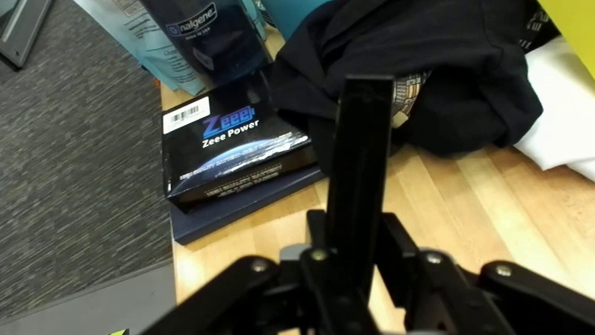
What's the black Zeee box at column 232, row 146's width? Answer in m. 0.146m.
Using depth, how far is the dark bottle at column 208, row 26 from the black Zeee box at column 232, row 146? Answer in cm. 13.1cm.
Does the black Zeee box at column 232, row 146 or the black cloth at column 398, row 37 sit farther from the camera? The black Zeee box.
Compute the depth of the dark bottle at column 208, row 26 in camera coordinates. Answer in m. 0.431m.
